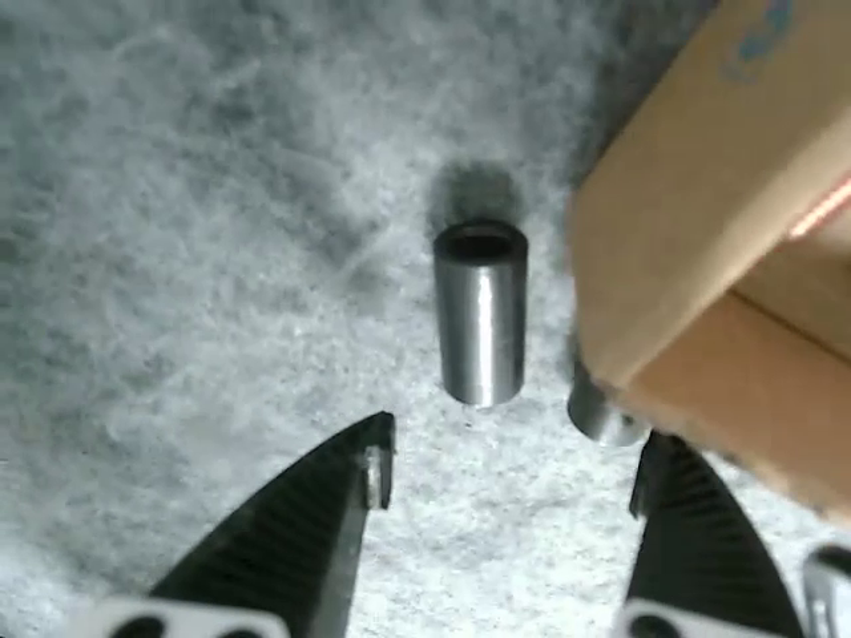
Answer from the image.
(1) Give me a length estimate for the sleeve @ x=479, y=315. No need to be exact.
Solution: 4 centimeters
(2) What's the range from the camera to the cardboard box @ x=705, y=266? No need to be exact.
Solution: 7 centimeters
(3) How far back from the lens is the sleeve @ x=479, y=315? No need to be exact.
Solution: 12 centimeters
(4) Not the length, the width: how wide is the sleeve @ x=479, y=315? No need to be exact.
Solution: 2 centimeters
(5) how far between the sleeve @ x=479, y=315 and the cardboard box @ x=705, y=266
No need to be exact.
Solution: 5 centimeters
